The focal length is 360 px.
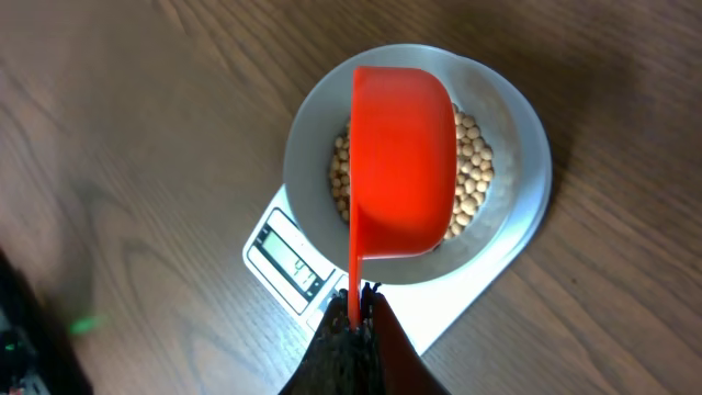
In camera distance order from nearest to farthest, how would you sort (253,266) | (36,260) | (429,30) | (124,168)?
(429,30)
(253,266)
(124,168)
(36,260)

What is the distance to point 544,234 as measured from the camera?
22.2 centimetres

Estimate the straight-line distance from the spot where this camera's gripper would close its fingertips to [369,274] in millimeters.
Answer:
86

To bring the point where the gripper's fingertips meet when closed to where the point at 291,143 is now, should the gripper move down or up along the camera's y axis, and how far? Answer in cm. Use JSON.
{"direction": "up", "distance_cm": 6.4}

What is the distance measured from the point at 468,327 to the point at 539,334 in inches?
1.67

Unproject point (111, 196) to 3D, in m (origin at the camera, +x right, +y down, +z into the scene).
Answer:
(-0.254, 0.002, 0.380)

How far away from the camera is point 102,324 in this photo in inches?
15.12

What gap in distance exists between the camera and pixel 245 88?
0.313m

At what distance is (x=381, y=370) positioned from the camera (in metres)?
0.060

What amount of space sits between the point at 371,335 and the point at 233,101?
0.291 m

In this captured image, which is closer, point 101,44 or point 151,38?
point 151,38

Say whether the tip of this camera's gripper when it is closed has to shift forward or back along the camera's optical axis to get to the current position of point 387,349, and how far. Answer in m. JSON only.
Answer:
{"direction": "back", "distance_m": 0.028}

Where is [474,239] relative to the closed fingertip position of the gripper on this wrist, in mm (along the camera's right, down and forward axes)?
(63, -13, 81)

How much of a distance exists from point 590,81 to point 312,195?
0.597 ft

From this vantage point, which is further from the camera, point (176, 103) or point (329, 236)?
point (176, 103)

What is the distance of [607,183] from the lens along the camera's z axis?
0.210m

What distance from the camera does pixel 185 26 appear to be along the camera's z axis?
1.120 feet

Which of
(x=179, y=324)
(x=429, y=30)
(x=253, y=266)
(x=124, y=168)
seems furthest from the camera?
(x=124, y=168)

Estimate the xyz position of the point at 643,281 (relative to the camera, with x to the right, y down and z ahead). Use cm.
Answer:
(17.0, 5.0, 20.3)

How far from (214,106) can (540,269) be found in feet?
0.964

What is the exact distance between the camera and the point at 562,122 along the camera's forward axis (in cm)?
22.0

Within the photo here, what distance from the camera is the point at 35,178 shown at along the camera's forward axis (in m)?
0.436

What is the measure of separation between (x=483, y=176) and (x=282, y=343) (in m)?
0.212

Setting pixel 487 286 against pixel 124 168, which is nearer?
pixel 487 286

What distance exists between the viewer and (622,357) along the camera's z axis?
0.206m

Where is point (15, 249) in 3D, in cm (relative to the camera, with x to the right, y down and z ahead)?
(-42.3, 6.9, 45.0)

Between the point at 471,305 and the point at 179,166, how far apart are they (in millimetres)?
285
